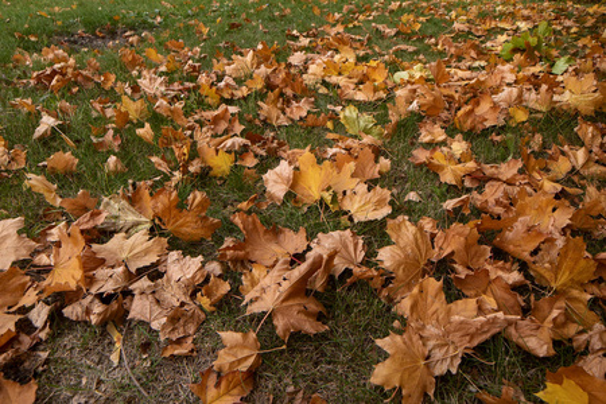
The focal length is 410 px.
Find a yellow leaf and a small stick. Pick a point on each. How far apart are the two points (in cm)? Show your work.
Yellow leaf: at (311, 178), depth ≈ 88.3 cm
Small stick: at (128, 365), depth ≈ 64.2 cm
Gap across the image ≈ 42.6 cm
Depth gap = 88.3 - 64.2 = 24.1 cm
Straight-line distance = √(gap across the image² + depth gap²) = √(42.6² + 24.1²) = 48.9 cm
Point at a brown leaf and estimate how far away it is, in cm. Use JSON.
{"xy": [263, 241], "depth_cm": 78.6}
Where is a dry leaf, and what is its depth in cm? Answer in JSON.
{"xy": [131, 249], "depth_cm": 76.2}
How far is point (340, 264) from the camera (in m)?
0.753
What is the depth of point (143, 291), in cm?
72.2
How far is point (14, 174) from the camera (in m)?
0.996
